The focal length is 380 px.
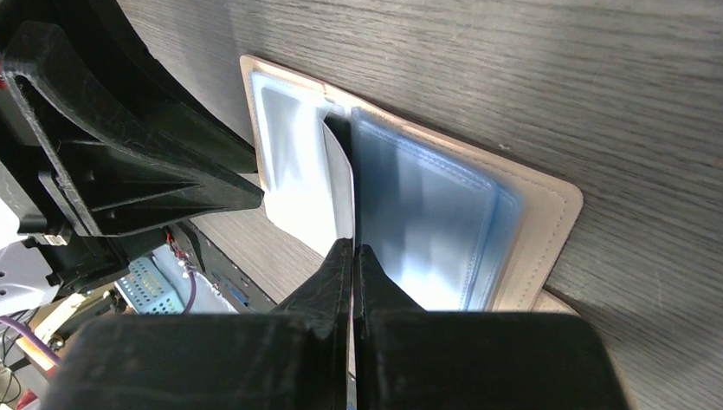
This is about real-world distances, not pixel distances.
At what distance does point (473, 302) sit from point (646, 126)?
0.282 feet

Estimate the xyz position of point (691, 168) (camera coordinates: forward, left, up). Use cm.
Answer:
(8.0, -7.2, 0.8)

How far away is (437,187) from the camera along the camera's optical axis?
0.131 m

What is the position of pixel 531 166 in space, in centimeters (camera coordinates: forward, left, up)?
(10.6, -4.8, 1.1)

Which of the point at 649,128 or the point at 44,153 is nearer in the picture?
the point at 649,128

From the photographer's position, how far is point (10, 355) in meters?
0.729

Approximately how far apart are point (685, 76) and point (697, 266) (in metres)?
0.045

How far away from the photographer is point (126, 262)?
18.13 inches

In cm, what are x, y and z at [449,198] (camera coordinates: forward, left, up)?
(13.0, -3.1, 0.2)

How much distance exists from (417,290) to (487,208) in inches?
2.37

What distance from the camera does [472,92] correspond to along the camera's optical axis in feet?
0.356

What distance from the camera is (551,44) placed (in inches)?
3.47

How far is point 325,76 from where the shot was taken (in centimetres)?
15.0

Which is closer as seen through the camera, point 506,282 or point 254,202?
point 506,282

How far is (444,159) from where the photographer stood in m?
0.124

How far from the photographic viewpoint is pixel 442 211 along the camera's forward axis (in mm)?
135

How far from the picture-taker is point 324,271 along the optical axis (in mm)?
105

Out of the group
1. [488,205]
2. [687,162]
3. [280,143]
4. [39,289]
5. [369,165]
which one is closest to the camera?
[687,162]

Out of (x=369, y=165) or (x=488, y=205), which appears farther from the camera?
(x=369, y=165)

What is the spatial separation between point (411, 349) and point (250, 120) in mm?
202

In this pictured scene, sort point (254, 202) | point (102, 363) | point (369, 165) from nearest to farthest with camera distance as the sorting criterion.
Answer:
point (102, 363) < point (369, 165) < point (254, 202)

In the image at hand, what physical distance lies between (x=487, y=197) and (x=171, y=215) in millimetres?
158
